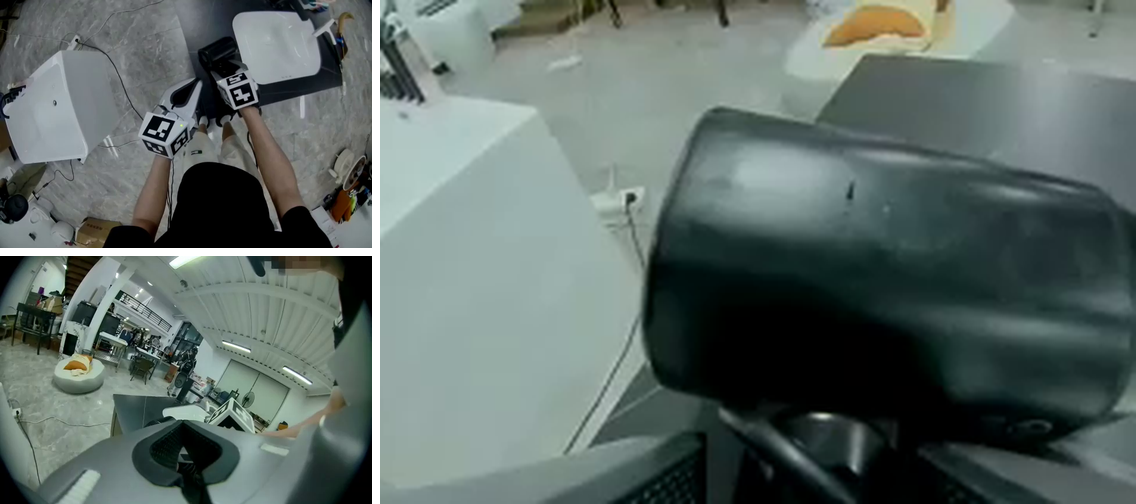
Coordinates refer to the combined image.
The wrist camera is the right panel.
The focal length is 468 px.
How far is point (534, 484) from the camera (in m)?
0.073
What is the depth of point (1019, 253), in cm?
9.4
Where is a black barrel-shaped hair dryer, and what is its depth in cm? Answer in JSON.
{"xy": [900, 262], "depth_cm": 9.3}
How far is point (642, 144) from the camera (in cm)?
191.3
